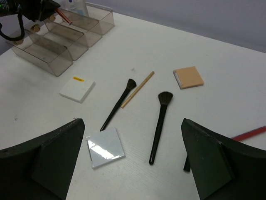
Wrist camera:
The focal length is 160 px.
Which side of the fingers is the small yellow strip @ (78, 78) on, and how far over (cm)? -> 16.0 cm left
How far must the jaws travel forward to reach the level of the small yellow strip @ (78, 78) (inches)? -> Around 11.1 in
